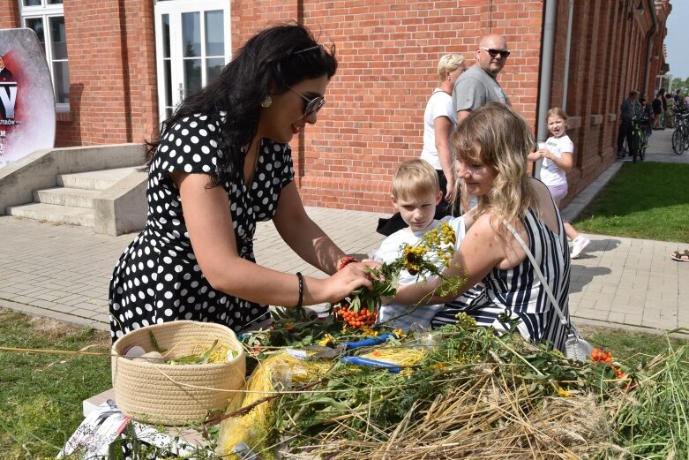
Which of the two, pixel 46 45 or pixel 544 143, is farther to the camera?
pixel 46 45

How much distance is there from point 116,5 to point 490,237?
35.4ft

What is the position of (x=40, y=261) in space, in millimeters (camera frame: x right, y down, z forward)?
(-3374, 352, 6867)

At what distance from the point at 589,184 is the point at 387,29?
266 inches

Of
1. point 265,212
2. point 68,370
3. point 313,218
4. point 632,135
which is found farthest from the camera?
point 632,135

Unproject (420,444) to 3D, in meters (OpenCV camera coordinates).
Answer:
(0.17, 0.47, 1.37)

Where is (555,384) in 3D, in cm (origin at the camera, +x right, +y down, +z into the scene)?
(53, 39, 154)

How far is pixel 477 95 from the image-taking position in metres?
5.05

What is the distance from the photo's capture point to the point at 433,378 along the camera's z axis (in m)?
1.51

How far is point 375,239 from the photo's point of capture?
7652mm

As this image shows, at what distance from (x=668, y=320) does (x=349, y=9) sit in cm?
604

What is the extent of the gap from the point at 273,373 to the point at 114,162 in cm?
1044

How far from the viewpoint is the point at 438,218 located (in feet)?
15.5

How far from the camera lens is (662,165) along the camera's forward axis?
58.3 feet

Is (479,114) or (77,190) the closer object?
(479,114)

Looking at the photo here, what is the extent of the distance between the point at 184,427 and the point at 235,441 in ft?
0.63

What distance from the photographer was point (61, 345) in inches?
176

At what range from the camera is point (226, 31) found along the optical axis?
10242mm

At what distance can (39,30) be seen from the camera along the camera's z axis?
1298 centimetres

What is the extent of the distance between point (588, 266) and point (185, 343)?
19.2 ft

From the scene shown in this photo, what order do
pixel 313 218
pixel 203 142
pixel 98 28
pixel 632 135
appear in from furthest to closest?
pixel 632 135 > pixel 98 28 > pixel 313 218 > pixel 203 142

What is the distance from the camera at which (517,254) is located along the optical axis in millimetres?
2303

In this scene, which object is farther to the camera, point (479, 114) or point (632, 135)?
point (632, 135)
